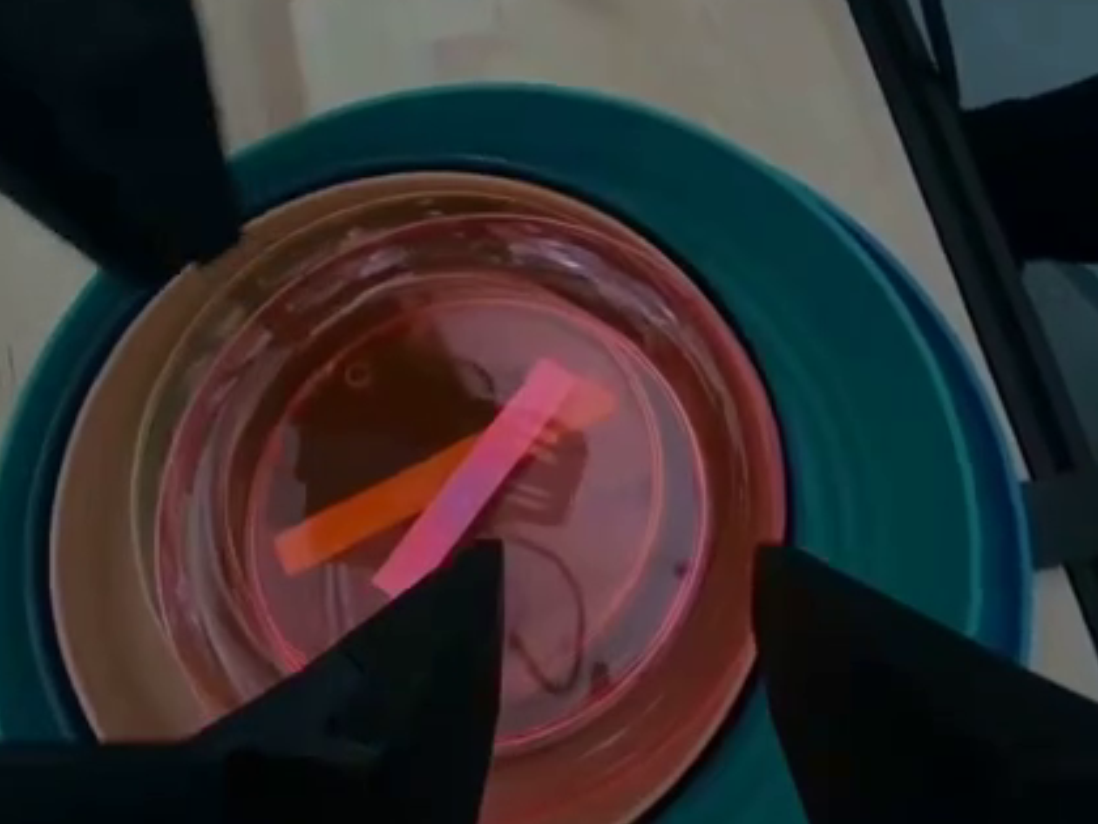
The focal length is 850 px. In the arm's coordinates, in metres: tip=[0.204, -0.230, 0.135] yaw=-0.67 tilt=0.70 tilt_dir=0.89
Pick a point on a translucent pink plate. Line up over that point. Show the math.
Translucent pink plate: pixel (623, 524)
Going straight down, the gripper lands at: (600, 666)
Gap right in the picture ≈ 0.006 m
Gap up in the picture ≈ 0.036 m
Picture right, in the arm's axes = (cos(yaw), sin(yaw)) = (cos(-0.67), sin(-0.67)) = (0.784, -0.621)
Picture up, in the arm's axes = (-sin(yaw), cos(yaw)) = (0.621, 0.784)
Move = gap right · picture right + gap up · picture up = 0.006 · (0.784, -0.621) + 0.036 · (0.621, 0.784) = (0.027, 0.024) m
New position = tip + move = (0.204, -0.230) + (0.027, 0.024) = (0.231, -0.206) m
Distance to move = √(0.027² + 0.024²) = 0.036 m
Lined up before the move (within 0.02 m)? 0.036 ≥ 0.02, so no
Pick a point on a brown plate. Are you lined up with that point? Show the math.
Brown plate: pixel (113, 485)
Going straight down, the gripper lands at: (600, 666)
Gap right in the picture ≈ -0.130 m
Gap up in the picture ≈ 0.046 m
Picture right, in the arm's axes = (cos(yaw), sin(yaw)) = (cos(-0.67), sin(-0.67)) = (0.784, -0.621)
Picture up, in the arm's axes = (-sin(yaw), cos(yaw)) = (0.621, 0.784)
Move = gap right · picture right + gap up · picture up = -0.130 · (0.784, -0.621) + 0.046 · (0.621, 0.784) = (-0.073, 0.117) m
New position = tip + move = (0.204, -0.230) + (-0.073, 0.117) = (0.131, -0.113) m
Distance to move = √((-0.073)² + 0.117²) = 0.138 m
Lined up (within 0.02 m)? 0.138 ≥ 0.02, so no
